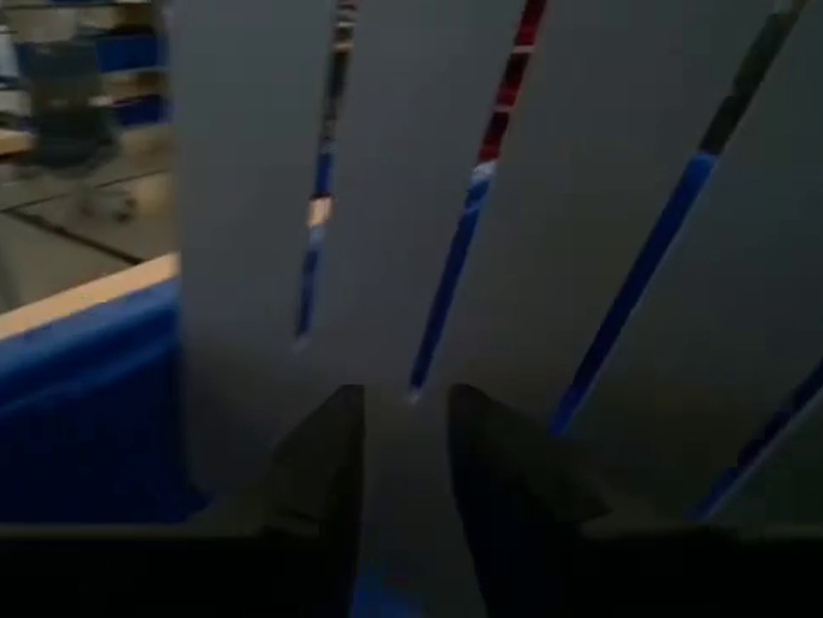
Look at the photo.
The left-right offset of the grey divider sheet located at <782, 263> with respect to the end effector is 0.05 m to the right.
